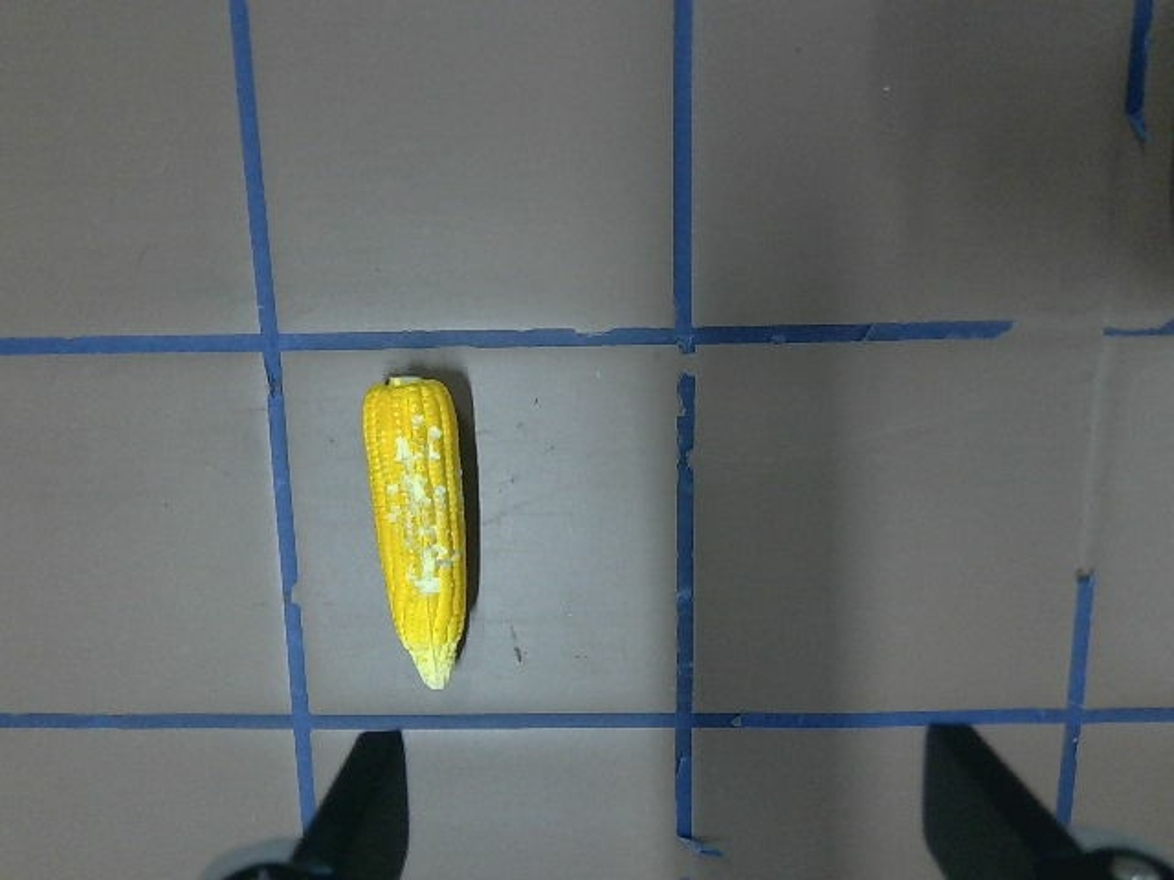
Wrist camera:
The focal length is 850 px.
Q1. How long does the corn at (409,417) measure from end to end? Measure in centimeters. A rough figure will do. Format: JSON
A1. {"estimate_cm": 18}

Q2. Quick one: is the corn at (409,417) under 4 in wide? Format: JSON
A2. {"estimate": true}

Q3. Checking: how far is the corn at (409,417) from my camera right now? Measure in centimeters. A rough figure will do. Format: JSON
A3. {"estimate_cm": 44}

